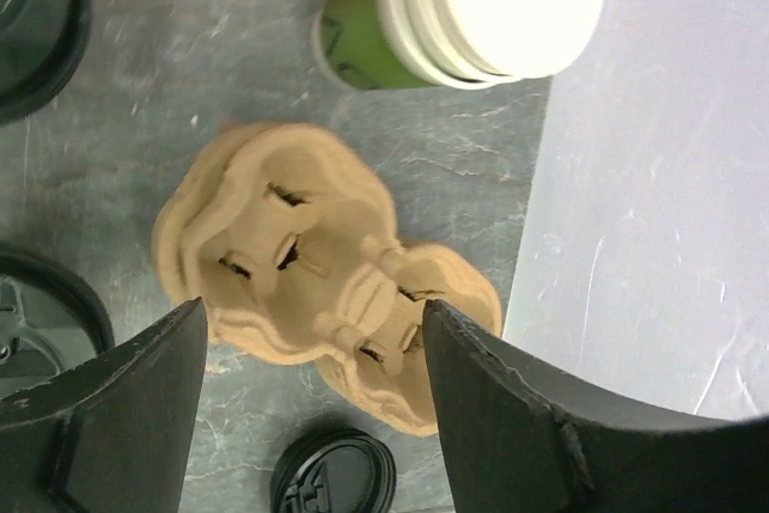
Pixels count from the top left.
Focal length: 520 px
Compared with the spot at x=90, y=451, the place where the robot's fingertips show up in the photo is higher.
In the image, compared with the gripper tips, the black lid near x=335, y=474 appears lower.
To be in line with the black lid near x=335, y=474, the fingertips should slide 0.012 metres to the right.
